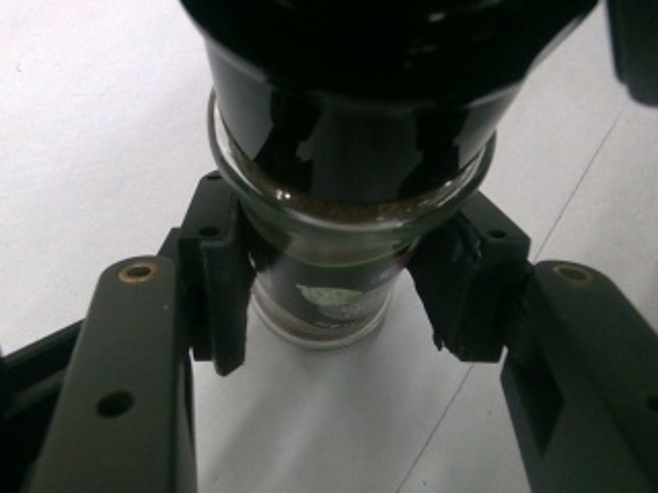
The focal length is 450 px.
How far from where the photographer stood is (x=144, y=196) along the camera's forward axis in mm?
143

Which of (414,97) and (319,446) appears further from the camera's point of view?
(319,446)

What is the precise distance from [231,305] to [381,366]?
77 millimetres

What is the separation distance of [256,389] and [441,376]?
5.2 cm

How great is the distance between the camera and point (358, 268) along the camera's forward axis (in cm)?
6.6

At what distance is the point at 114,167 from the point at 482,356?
13.2cm

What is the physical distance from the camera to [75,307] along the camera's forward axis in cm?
12.7

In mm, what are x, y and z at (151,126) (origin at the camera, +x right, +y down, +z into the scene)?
(-64, -43, 155)

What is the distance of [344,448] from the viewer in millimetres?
117

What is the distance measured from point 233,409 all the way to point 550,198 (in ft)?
0.403

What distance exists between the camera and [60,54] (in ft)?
0.545

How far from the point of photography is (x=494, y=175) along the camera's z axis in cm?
15.7

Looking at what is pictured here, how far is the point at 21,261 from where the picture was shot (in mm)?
131

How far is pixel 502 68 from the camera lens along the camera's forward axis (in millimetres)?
32

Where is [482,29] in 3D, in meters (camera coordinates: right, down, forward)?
(0.010, -0.014, 0.030)

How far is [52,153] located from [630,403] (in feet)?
0.555

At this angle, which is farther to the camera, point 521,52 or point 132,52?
point 132,52

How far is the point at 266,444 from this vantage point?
0.380 feet

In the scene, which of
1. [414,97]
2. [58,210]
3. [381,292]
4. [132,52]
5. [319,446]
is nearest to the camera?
[414,97]

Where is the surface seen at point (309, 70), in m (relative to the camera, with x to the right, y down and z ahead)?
(-0.001, -0.012, 0.030)

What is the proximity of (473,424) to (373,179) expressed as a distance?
0.103m

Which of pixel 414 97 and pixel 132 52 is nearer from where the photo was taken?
pixel 414 97

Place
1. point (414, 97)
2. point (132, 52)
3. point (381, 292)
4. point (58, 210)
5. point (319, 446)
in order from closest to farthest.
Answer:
1. point (414, 97)
2. point (381, 292)
3. point (319, 446)
4. point (58, 210)
5. point (132, 52)
